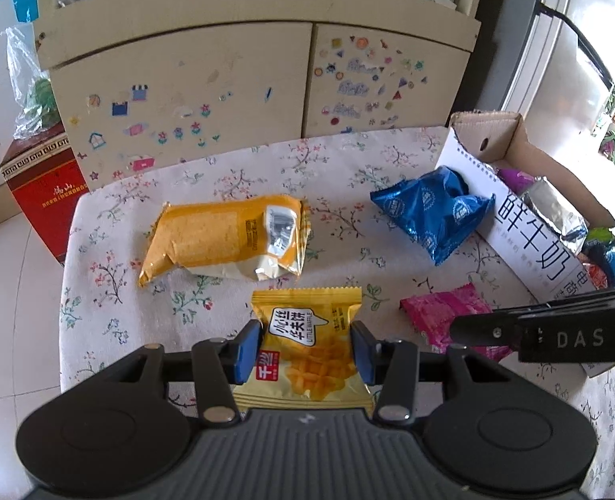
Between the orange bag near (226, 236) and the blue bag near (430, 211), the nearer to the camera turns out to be the orange bag.
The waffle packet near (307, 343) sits 12.5 centimetres from the camera.
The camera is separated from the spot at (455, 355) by 8.3 centimetres.
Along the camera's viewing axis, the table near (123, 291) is 19.0 centimetres out.
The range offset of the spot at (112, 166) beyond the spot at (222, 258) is 7.9 centimetres.
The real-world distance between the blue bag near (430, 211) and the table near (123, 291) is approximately 24.4 centimetres.
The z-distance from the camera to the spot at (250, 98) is 28.1 centimetres.
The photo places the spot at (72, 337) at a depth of 16.1 centimetres.
